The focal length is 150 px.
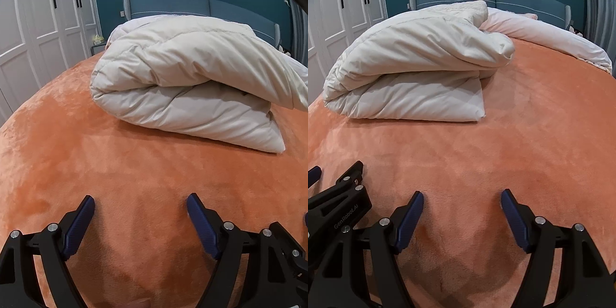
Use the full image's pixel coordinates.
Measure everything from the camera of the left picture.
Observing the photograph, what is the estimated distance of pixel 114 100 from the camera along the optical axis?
13.2 cm

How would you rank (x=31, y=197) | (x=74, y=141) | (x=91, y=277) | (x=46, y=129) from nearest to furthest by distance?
1. (x=91, y=277)
2. (x=31, y=197)
3. (x=74, y=141)
4. (x=46, y=129)

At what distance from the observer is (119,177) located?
0.432 ft

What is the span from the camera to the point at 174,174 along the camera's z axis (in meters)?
0.134

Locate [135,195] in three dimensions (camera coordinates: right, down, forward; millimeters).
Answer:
(-15, 35, 120)

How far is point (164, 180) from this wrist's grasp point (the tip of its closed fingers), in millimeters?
25

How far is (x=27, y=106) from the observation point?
262mm

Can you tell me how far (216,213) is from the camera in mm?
84

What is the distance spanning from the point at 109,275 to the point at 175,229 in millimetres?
62

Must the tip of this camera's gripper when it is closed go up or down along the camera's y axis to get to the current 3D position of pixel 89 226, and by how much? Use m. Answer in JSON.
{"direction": "down", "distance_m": 0.020}

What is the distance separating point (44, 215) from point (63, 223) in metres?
0.060

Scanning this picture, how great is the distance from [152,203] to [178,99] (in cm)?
10.0

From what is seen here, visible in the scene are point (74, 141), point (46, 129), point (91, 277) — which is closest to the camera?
point (91, 277)

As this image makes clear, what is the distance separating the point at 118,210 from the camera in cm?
11.0

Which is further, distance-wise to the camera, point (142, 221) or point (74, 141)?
point (74, 141)

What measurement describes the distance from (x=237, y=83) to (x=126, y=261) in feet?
0.556

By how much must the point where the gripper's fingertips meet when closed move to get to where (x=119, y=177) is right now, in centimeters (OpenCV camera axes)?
(-2.1, -1.7, 0.2)

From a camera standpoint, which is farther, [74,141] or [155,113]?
[74,141]

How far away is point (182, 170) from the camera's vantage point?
137mm

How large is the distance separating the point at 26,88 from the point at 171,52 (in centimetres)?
120.4

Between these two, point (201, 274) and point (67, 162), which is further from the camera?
point (67, 162)

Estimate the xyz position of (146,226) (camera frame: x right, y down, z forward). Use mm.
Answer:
(-5, 55, 102)

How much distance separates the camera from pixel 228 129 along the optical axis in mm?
137

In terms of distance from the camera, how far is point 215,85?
0.125 meters

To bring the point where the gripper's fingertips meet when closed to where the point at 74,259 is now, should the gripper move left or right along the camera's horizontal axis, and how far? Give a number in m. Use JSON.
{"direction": "left", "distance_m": 0.050}

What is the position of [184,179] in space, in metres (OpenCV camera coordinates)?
(0.028, 0.023, 0.130)

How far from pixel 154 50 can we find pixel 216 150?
0.391ft
